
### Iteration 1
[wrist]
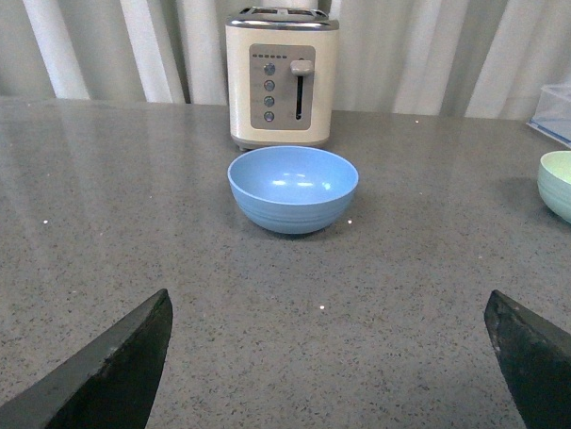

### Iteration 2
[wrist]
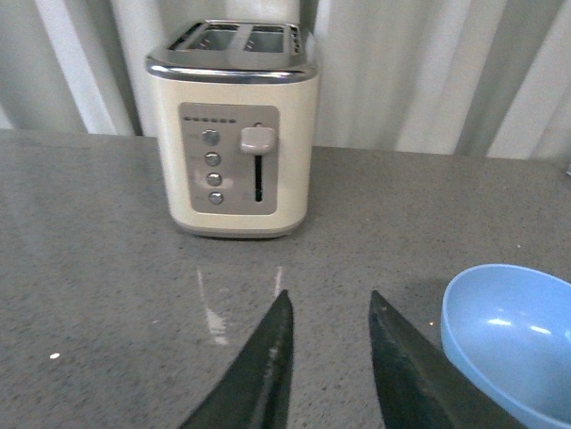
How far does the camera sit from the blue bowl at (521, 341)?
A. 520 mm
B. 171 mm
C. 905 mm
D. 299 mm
D.
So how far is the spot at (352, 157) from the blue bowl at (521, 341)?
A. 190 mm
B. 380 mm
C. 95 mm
B.
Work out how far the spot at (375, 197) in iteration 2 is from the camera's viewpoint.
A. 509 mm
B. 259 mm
A.
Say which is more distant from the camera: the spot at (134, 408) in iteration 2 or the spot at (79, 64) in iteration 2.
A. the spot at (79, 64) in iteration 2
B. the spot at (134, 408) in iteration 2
A.
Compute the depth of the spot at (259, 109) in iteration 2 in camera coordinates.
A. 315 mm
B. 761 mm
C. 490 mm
A.
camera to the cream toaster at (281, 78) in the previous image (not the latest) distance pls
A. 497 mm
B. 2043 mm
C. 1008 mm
A.
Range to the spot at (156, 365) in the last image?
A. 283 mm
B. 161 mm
A.
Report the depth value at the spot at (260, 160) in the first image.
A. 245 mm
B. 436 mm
B.
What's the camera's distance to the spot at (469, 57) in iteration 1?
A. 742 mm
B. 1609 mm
A.
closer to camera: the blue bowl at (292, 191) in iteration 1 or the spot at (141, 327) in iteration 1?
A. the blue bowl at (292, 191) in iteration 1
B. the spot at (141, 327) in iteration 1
B.
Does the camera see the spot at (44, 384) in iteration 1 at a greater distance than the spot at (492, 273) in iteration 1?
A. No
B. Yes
A.
